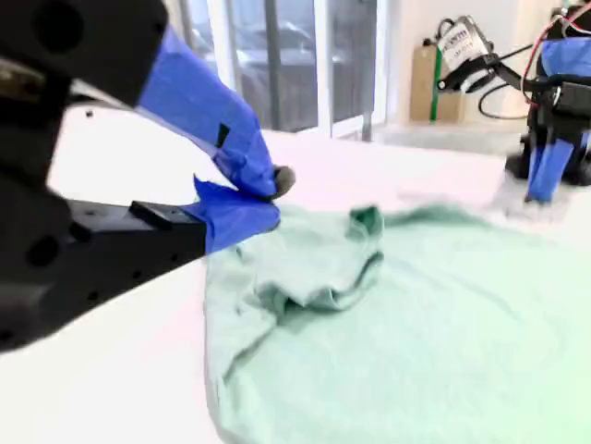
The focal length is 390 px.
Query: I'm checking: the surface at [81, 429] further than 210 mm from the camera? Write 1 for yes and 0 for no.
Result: 0
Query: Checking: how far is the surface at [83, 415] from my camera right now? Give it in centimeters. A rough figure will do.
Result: It's 17 cm away.
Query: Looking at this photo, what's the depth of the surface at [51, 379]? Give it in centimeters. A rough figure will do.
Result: It's 19 cm away.
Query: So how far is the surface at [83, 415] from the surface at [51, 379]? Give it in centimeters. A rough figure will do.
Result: About 3 cm, straight-line.
